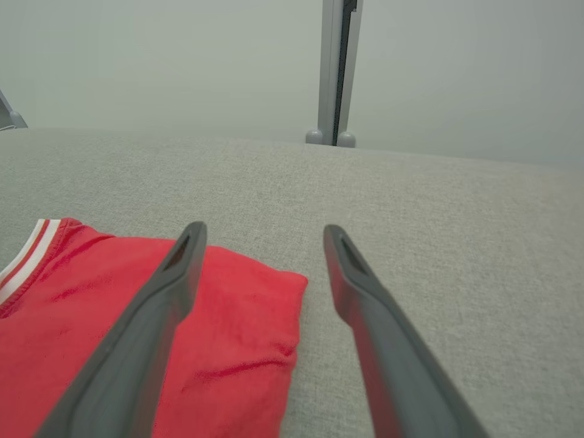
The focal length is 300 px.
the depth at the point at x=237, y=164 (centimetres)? 34.9 cm.
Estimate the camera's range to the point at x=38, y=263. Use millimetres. 201 mm.
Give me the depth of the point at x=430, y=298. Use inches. 8.3 in.
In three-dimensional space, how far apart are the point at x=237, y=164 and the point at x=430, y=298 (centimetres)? 24.3 cm.
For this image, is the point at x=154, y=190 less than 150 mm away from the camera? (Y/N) N.
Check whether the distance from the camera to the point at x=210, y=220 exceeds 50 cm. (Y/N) N.
